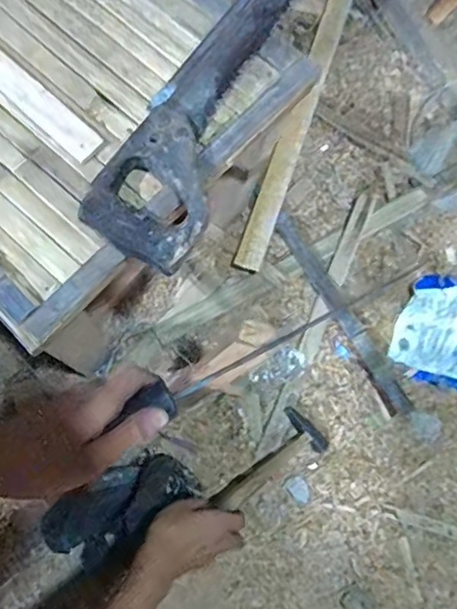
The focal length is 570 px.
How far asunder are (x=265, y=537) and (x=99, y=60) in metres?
0.59

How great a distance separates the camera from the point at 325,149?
90.7 cm

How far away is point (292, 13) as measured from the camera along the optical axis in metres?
0.97

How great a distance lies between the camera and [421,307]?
0.85 m

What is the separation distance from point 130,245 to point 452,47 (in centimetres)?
77.9

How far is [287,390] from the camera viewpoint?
2.568 ft

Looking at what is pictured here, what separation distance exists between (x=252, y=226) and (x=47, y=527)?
19.39 inches

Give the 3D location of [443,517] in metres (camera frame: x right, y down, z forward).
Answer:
(0.272, 0.275, 0.772)

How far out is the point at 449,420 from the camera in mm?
807

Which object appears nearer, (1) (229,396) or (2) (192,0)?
(2) (192,0)

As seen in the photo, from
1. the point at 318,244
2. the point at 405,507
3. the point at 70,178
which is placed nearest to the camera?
the point at 70,178

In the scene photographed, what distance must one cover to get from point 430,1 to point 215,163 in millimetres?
682

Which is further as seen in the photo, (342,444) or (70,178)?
(342,444)

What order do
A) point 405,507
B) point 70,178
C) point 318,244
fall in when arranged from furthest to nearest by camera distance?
point 318,244 → point 405,507 → point 70,178

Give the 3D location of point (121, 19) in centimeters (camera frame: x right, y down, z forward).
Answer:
(-10.1, -26.3, 51.8)

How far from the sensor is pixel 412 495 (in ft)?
2.53

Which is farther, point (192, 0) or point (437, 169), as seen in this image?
point (437, 169)

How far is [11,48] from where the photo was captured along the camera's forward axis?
491mm

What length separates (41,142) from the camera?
1.580 ft

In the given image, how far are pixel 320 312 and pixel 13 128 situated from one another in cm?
48.6

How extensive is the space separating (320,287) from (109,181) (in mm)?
439

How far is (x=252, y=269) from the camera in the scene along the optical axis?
0.80 meters

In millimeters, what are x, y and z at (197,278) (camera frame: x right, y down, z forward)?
(-49, -38, 813)
